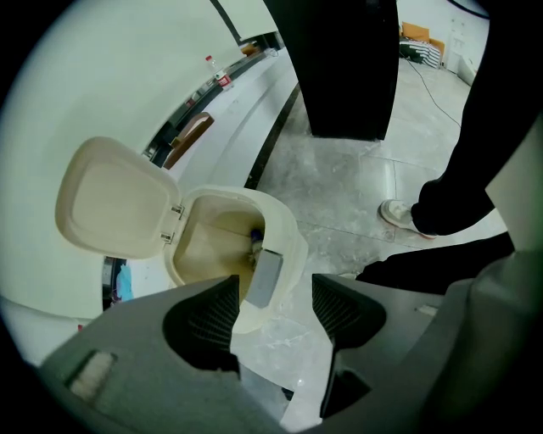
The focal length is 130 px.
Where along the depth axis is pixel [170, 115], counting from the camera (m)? That's 0.380 m.
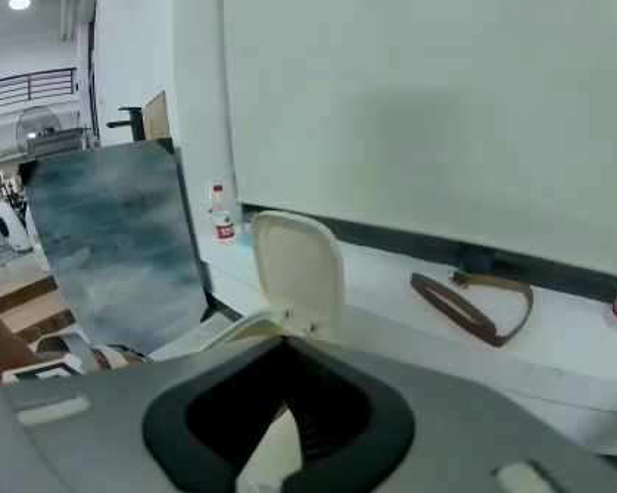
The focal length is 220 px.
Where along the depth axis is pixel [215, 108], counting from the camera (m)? That's 0.724 m.
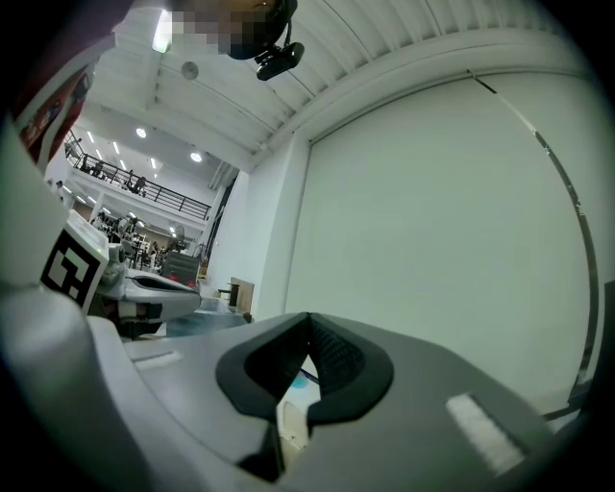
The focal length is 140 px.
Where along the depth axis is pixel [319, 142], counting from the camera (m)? That's 1.390 m.
